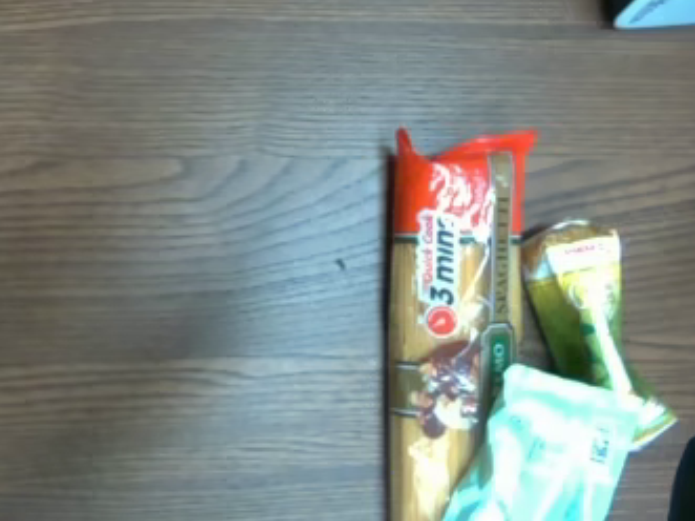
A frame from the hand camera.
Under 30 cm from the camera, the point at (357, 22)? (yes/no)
No.
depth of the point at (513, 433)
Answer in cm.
About 39.1 cm.
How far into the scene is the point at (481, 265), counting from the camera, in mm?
412 mm or so.
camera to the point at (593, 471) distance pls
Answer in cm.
39.1 cm.
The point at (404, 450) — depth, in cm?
Maybe 41.6 cm.
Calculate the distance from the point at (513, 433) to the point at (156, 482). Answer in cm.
About 21.1 cm.
